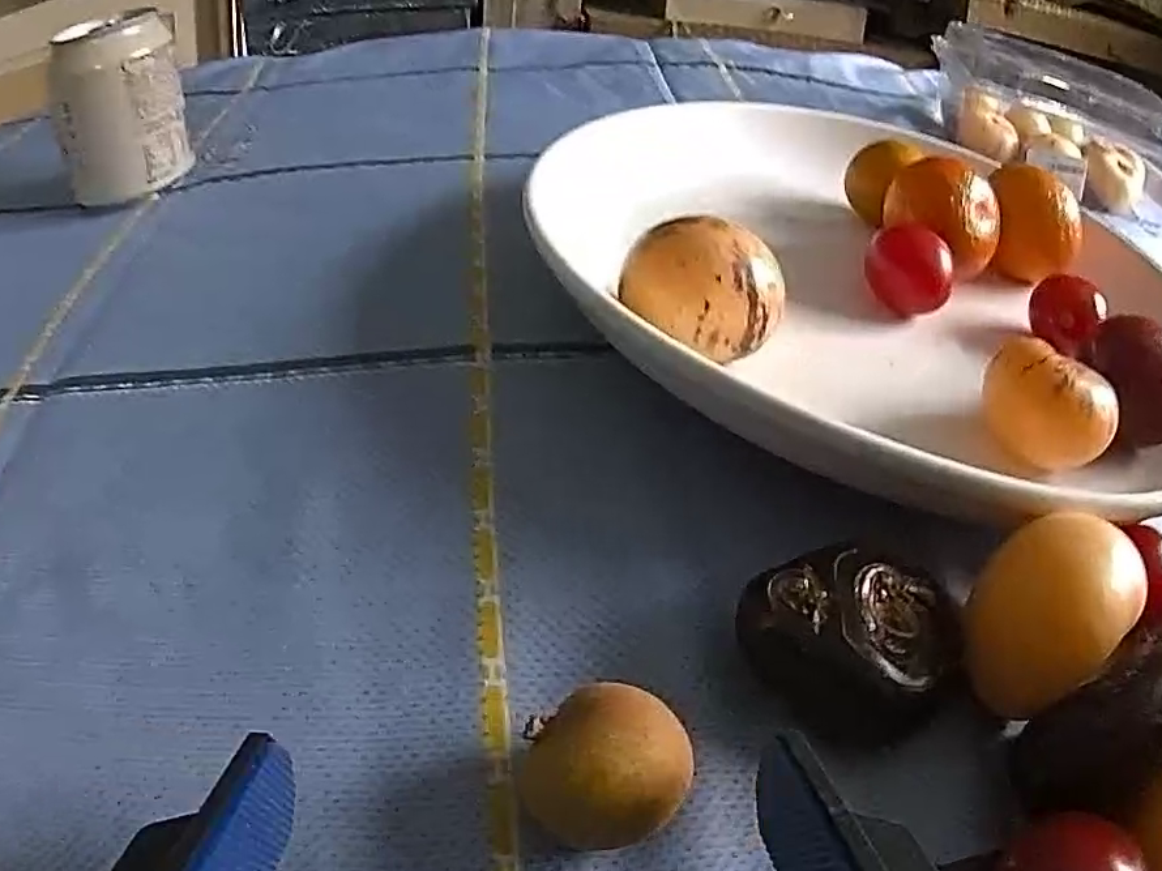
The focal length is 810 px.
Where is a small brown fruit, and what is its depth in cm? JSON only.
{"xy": [606, 765], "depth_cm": 12.4}
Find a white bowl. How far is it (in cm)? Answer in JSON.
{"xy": [590, 171], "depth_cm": 26.1}
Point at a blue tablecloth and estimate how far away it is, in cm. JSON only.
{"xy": [133, 563], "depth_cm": 17.9}
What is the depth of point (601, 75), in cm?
44.2
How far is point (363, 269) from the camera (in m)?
0.269
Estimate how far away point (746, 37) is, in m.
1.098
